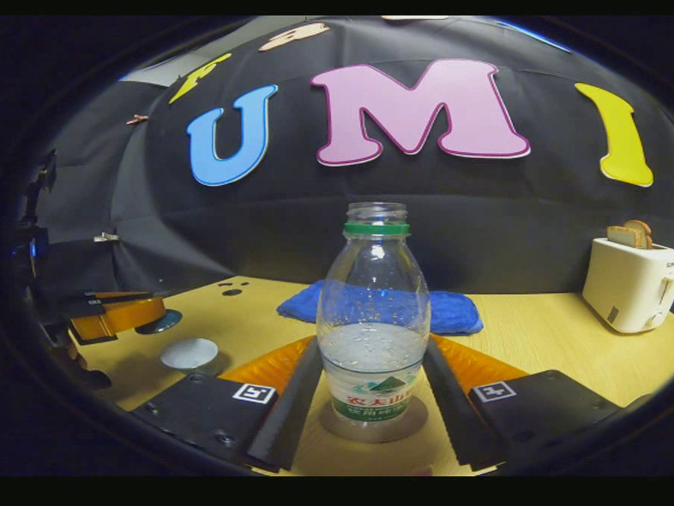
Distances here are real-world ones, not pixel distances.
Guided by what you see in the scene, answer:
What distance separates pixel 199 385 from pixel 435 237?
1.679 ft

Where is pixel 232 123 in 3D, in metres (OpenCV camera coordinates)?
(-0.316, -0.429, 0.586)

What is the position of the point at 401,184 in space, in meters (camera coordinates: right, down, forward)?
(0.133, -0.169, 0.498)

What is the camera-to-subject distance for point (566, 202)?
378 mm

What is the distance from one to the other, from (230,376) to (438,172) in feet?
1.707

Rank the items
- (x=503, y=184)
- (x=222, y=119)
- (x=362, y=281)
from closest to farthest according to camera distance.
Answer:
(x=362, y=281) < (x=503, y=184) < (x=222, y=119)

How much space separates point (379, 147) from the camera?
485 millimetres

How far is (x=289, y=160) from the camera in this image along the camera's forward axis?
1.887 feet

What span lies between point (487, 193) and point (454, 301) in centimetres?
27.8

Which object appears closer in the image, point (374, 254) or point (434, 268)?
point (374, 254)

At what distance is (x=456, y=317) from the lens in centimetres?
31.6

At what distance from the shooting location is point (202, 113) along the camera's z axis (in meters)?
0.566

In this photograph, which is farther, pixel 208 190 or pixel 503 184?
pixel 208 190

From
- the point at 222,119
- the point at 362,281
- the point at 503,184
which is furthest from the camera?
the point at 222,119

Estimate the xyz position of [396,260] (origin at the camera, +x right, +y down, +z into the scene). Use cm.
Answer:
(2.8, 0.4, 11.6)

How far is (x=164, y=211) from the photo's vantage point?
23.35 inches

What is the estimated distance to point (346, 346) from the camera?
4.49 inches

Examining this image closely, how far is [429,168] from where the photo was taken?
0.466 meters

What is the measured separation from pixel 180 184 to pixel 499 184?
0.820 meters

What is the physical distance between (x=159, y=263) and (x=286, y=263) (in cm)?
41.2

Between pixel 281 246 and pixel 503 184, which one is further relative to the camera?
pixel 281 246

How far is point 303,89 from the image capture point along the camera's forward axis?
1.677 feet

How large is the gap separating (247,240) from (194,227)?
0.171 m
